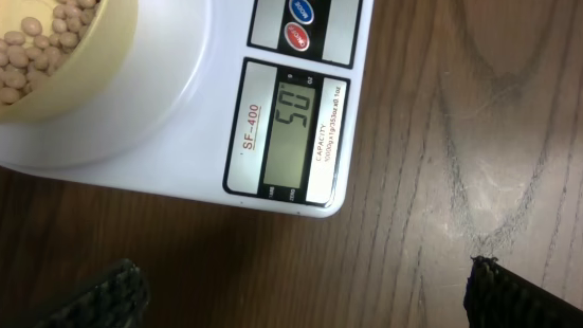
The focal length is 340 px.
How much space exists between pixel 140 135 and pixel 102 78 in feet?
0.091

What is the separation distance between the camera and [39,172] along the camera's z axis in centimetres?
15.3

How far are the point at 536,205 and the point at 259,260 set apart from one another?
0.166 m

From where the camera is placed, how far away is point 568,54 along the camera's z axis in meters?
0.204

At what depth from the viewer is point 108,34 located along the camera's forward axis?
11.8 cm

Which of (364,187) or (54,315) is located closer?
(54,315)

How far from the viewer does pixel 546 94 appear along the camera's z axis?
0.661 feet

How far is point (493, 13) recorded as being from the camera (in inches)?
8.03

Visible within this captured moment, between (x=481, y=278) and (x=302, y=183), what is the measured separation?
10.0cm

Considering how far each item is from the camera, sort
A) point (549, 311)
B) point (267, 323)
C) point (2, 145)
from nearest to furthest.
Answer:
point (549, 311) < point (2, 145) < point (267, 323)

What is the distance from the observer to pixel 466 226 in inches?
7.66

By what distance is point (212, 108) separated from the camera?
0.168 meters

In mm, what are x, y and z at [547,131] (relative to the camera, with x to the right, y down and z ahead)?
(156, -20, 200)

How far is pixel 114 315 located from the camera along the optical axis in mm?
85

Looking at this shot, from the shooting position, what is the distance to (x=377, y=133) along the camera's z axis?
0.197 m

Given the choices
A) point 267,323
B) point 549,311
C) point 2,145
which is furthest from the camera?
point 267,323

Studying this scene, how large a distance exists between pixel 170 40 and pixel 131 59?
19mm

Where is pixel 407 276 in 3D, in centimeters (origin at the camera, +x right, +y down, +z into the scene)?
(6.6, 6.4, 19.2)

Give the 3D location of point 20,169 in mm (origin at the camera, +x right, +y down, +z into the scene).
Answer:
(-115, 2, 151)

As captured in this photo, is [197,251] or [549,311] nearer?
[549,311]

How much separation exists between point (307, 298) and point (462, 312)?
3.54 inches

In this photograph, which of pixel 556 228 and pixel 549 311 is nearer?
pixel 549 311

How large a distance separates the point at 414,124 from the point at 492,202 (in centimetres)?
6.6
